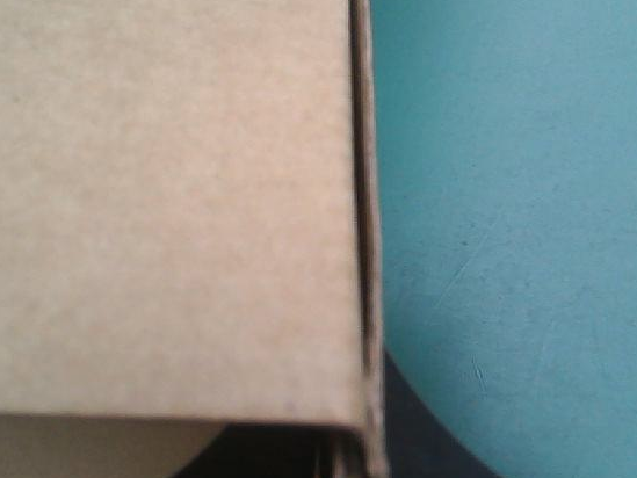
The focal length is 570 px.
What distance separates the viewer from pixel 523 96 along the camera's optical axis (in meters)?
0.26

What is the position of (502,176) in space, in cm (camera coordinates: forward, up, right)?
(24.8, 2.7, 8.0)

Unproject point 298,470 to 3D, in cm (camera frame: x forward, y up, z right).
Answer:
(7.3, -2.9, -0.2)

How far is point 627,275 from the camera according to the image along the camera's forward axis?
223 mm

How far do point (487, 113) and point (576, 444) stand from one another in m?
0.14

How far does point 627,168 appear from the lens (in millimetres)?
237

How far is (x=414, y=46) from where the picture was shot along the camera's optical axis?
280mm

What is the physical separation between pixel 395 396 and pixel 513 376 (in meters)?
0.14

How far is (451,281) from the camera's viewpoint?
238 mm

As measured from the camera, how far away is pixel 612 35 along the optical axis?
0.26m

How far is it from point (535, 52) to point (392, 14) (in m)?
0.07

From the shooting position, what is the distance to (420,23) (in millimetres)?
284

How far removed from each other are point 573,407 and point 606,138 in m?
0.11

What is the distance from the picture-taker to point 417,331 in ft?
0.77

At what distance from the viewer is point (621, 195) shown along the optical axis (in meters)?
0.23

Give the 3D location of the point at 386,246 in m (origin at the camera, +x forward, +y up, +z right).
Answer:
(0.250, -0.003, 0.030)

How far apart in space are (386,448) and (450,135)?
204 mm

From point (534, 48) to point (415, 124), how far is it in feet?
0.21
